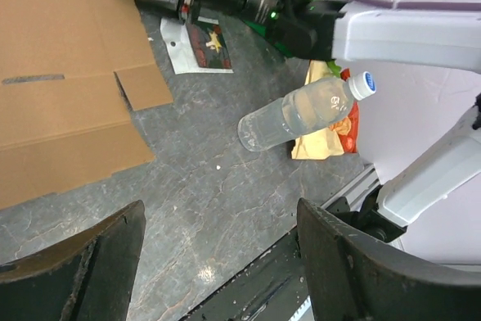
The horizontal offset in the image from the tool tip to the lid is 0.169 m right.
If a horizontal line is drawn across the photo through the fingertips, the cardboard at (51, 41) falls above it.
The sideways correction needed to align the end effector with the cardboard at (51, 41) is 0.186 m left.
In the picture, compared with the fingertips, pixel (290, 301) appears lower.
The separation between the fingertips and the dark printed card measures 0.423 m.
